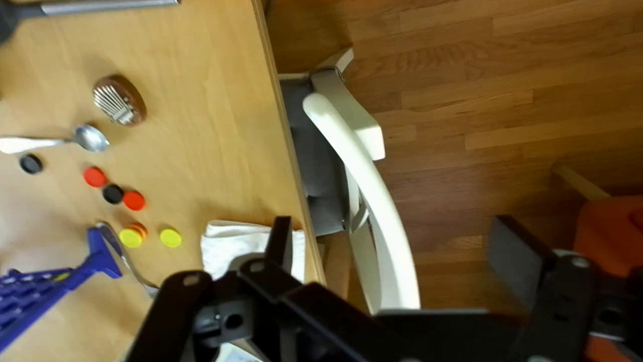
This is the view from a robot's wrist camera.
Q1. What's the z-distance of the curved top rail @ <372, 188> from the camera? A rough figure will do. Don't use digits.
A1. thirty-one centimetres

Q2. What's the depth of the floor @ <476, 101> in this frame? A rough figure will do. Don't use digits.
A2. one hundred nineteen centimetres

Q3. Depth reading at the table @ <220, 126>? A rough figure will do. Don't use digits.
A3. fifty-one centimetres

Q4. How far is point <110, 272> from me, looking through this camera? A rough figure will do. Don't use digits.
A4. sixty-three centimetres

